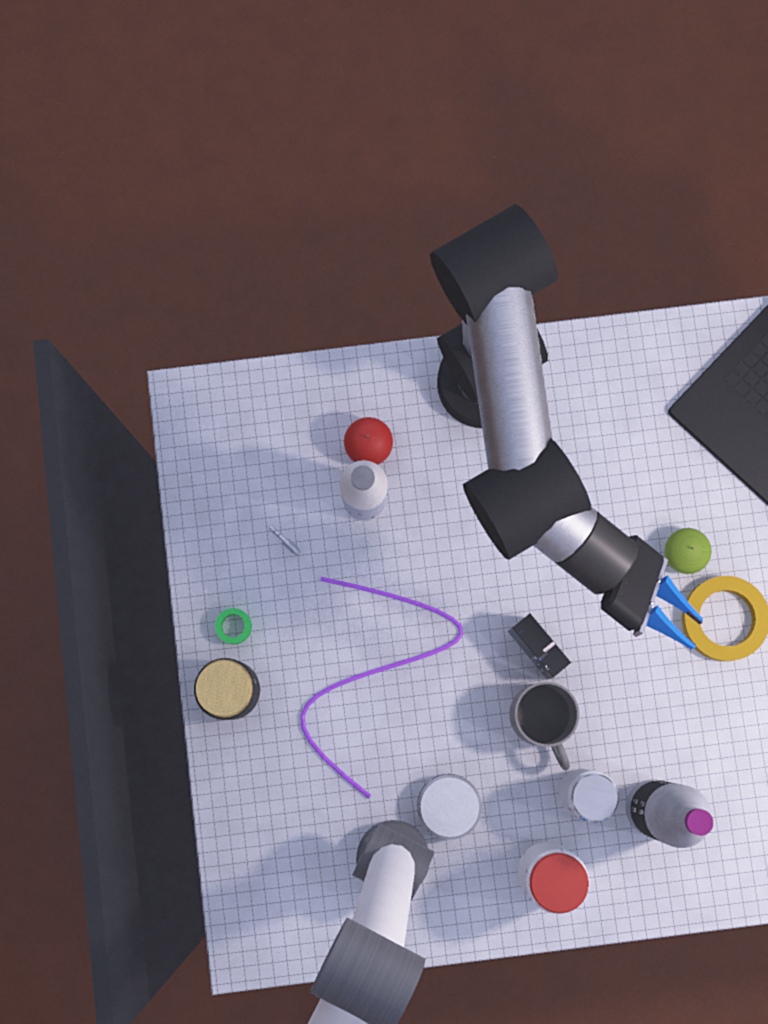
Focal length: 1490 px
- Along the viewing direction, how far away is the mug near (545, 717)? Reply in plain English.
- It's roughly 2.01 metres from the lens.
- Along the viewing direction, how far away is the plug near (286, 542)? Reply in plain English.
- It's roughly 2.04 metres from the lens.
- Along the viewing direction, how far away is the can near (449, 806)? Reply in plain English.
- It's roughly 1.97 metres from the lens.
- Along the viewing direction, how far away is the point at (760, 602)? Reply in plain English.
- It's roughly 2.02 metres from the lens.
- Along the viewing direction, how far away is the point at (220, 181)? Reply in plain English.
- It's roughly 2.97 metres from the lens.
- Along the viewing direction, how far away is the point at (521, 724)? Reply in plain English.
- It's roughly 2.01 metres from the lens.
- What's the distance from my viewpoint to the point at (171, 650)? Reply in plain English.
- The camera is 2.69 metres from the point at (171, 650).
